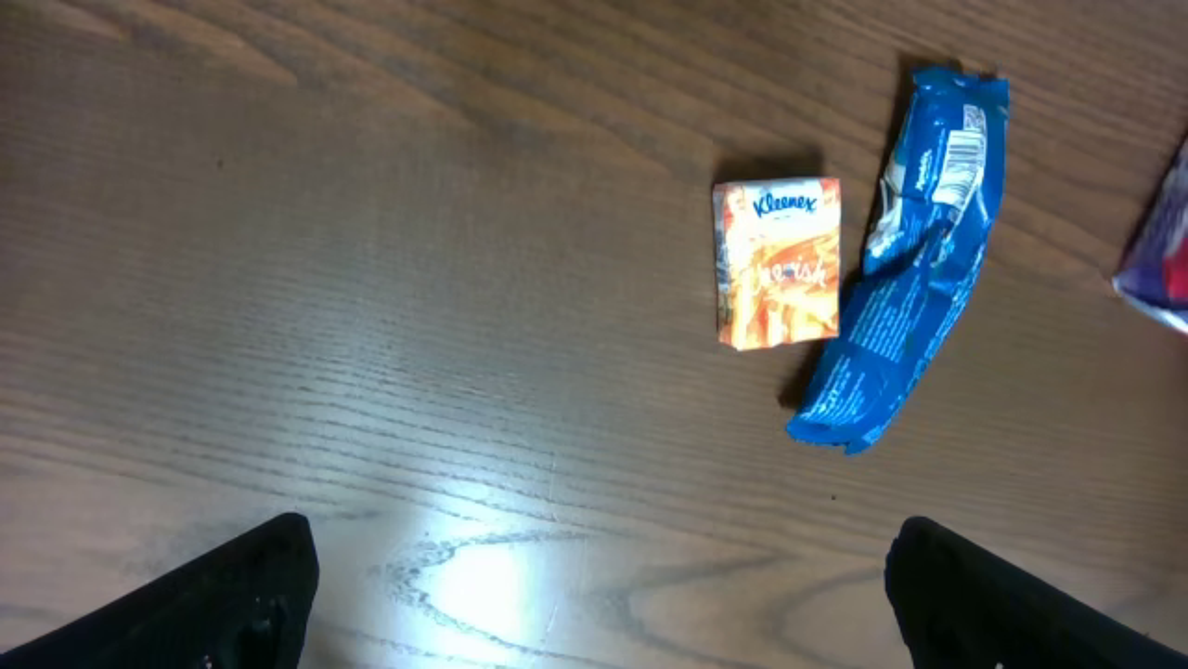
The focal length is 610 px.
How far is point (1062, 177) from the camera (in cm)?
31.9
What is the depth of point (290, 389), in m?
0.26
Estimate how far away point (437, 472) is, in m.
0.29
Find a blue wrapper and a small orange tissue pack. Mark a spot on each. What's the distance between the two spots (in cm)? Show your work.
Blue wrapper: at (947, 168), depth ≈ 27.2 cm
Small orange tissue pack: at (776, 216), depth ≈ 26.1 cm
Offset across the image ≈ 8.5 cm
Depth offset = 27.2 − 26.1 = 1.1 cm
Straight-line distance = √(offset across the image² + depth offset²) = √(8.5² + 1.1²) = 8.6 cm
